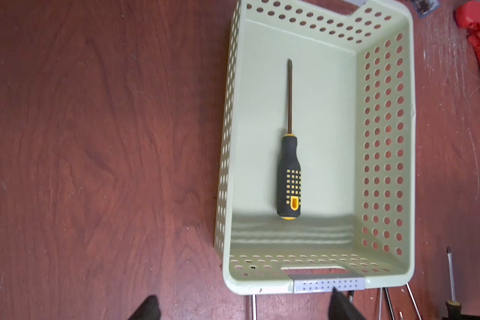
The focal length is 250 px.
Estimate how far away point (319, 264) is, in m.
0.271
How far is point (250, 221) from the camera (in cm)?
29.9
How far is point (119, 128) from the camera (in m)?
0.264
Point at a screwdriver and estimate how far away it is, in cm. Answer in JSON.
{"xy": [288, 166], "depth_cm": 29.5}
